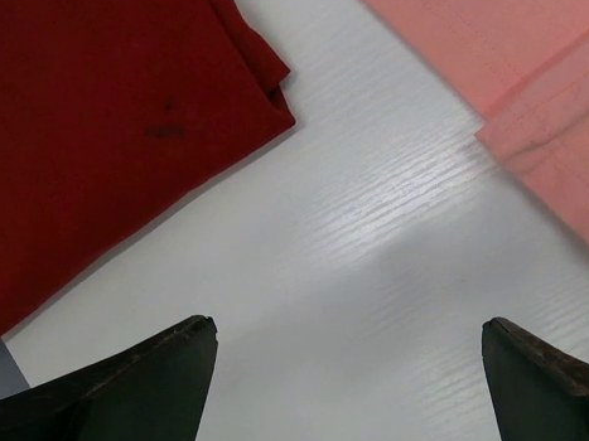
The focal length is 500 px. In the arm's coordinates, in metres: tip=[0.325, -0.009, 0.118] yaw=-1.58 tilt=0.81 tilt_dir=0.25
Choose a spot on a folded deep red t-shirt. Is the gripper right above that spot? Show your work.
Folded deep red t-shirt: at (82, 125)
Going straight down, the gripper lands at: (408, 279)
Error right in the picture ≈ -0.157 m
Error up in the picture ≈ 0.080 m
Picture right, in the arm's axes = (cos(yaw), sin(yaw)) = (cos(-1.58), sin(-1.58)) = (-0.009, -1.000)
Picture up, in the arm's axes = (-sin(yaw), cos(yaw)) = (1.000, -0.009)
Move = error right · picture right + error up · picture up = -0.157 · (-0.009, -1.000) + 0.080 · (1.000, -0.009) = (0.081, 0.156) m
Target = tip + move = (0.325, -0.009) + (0.081, 0.156) = (0.406, 0.147) m
Distance to move = √(0.081² + 0.156²) = 0.176 m
Lined up (within 0.02 m)? 0.176 ≥ 0.02, so no
